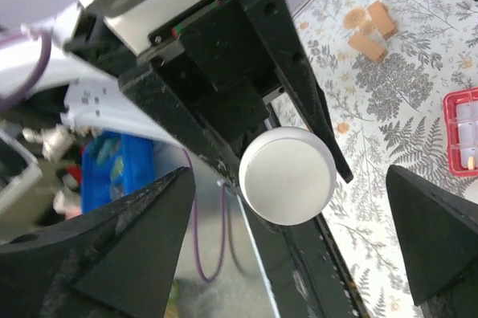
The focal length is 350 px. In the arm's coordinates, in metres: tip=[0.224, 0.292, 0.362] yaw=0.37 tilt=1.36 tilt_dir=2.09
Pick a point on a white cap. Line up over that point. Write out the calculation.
White cap: at (287, 171)
Where the gripper would land: (313, 181)
Offset right in the picture ≈ -0.011 m
Offset up in the picture ≈ 0.005 m
Picture right, in the arm's axes = (cos(yaw), sin(yaw)) = (cos(0.37), sin(0.37)) = (0.932, 0.362)
Picture up, in the arm's axes = (-sin(yaw), cos(yaw)) = (-0.362, 0.932)
Move = offset right · picture right + offset up · picture up = -0.011 · (0.932, 0.362) + 0.005 · (-0.362, 0.932) = (-0.012, 0.001) m
Target = tip + move = (0.224, 0.292) + (-0.012, 0.001) = (0.212, 0.293) m
Length of the move = √((-0.012)² + 0.001²) = 0.012 m
Already lined up (within 0.02 m)? 0.012 < 0.02, so yes
